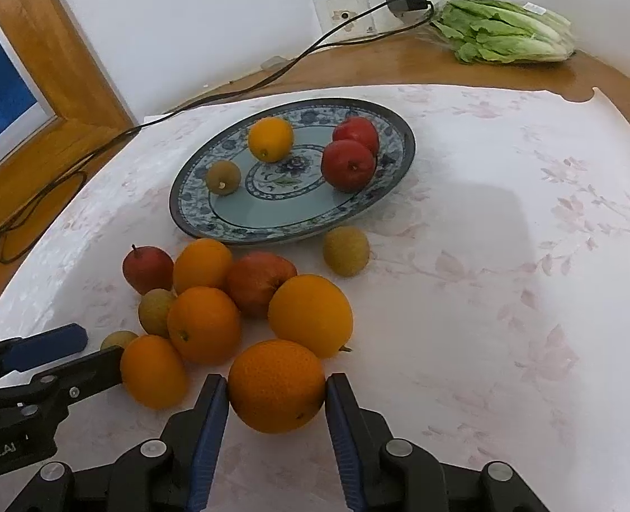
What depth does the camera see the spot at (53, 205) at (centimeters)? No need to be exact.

It's 38cm away.

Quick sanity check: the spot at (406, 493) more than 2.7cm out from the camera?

yes

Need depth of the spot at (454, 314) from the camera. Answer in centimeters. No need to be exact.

Looks like 15cm.

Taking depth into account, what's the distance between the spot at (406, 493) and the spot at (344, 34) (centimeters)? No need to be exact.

The distance is about 58cm.

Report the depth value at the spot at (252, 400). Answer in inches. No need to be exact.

About 4in.

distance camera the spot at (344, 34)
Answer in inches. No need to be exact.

I'd estimate 19in.

